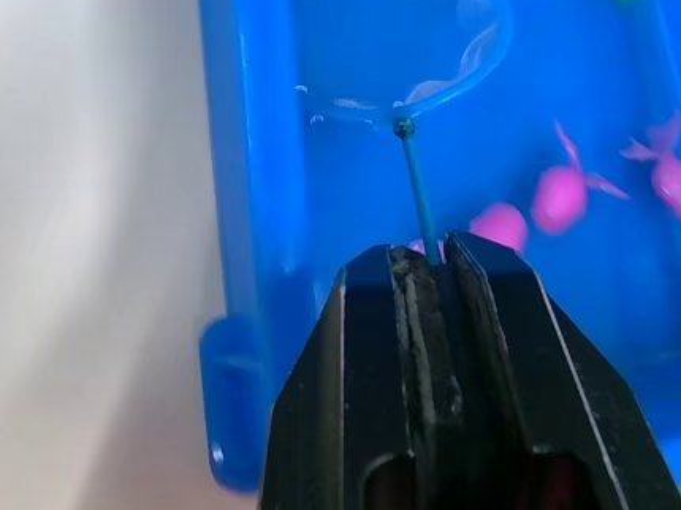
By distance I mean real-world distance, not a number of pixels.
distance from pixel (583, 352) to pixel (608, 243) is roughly 168 mm
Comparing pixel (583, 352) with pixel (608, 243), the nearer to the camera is pixel (583, 352).
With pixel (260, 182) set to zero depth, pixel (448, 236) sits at -22 mm.
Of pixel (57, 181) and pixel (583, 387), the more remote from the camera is pixel (57, 181).
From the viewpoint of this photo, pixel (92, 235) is 174 mm away.
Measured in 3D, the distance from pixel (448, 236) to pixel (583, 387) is 35 mm.
